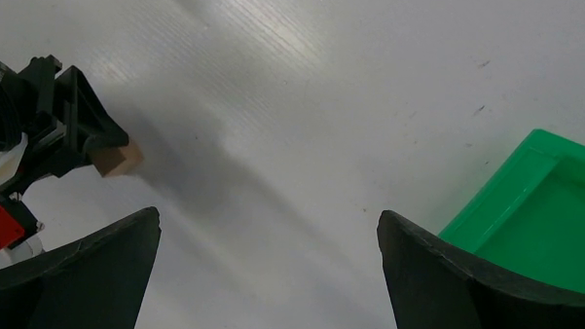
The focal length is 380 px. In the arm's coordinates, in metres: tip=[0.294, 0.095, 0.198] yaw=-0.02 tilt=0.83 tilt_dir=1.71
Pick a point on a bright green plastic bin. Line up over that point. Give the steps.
Bright green plastic bin: at (531, 221)
Spot straight below the gripper: (314, 178)
Gap right in the image ≈ 0.175 m
Gap up in the image ≈ -0.033 m
Image right, in the arm's axes = (cos(yaw), sin(yaw)) = (cos(-0.02), sin(-0.02)) = (1.000, -0.020)
Image up, in the arm's axes = (-sin(yaw), cos(yaw)) = (0.020, 1.000)
Move = gap right × image right + gap up × image up = 0.175 × (1.000, -0.020) + (-0.033) × (0.020, 1.000) = (0.174, -0.037) m
New position = tip + move = (0.294, 0.095) + (0.174, -0.037) = (0.468, 0.058) m
Distance to move = √(0.174² + (-0.037)²) = 0.178 m
Lined up before the move (within 0.02 m)? 0.178 ≥ 0.02, so no
